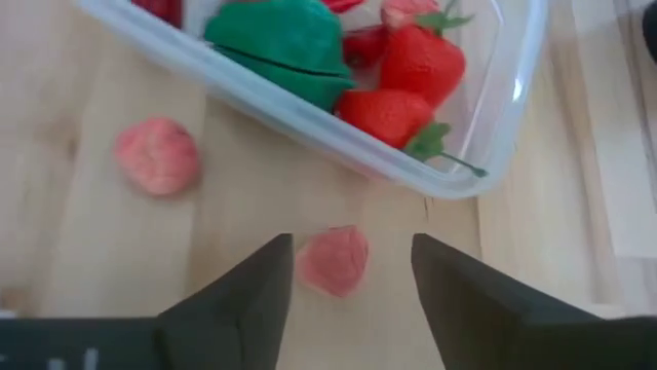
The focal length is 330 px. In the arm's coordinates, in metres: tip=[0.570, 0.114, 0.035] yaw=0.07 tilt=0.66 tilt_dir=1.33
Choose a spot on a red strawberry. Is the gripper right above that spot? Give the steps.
Red strawberry: pixel (365, 40)
Spot straight below the gripper: (332, 251)
Error right in the image ≈ 0.012 m
Error up in the image ≈ 0.093 m
Image right, in the arm's axes = (cos(yaw), sin(yaw)) = (cos(0.07), sin(0.07)) = (0.998, 0.070)
Image up, in the arm's axes = (-sin(yaw), cos(yaw)) = (-0.070, 0.998)
Move = error right × image right + error up × image up = 0.012 × (0.998, 0.070) + 0.093 × (-0.070, 0.998) = (0.005, 0.094) m
Target = tip + move = (0.570, 0.114) + (0.005, 0.094) = (0.575, 0.208) m
Distance to move = √(0.005² + 0.094²) = 0.094 m
Lined up (within 0.02 m)? 0.094 ≥ 0.02, so no
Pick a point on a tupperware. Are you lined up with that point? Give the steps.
Tupperware: pixel (500, 39)
Spot straight below the gripper: (332, 251)
Error right in the image ≈ 0.107 m
Error up in the image ≈ 0.130 m
Image right, in the arm's axes = (cos(yaw), sin(yaw)) = (cos(0.07), sin(0.07)) = (0.998, 0.070)
Image up, in the arm's axes = (-sin(yaw), cos(yaw)) = (-0.070, 0.998)
Move = error right × image right + error up × image up = 0.107 × (0.998, 0.070) + 0.130 × (-0.070, 0.998) = (0.098, 0.137) m
Target = tip + move = (0.570, 0.114) + (0.098, 0.137) = (0.668, 0.251) m
Distance to move = √(0.098² + 0.137²) = 0.168 m
Lined up (within 0.02 m)? 0.168 ≥ 0.02, so no
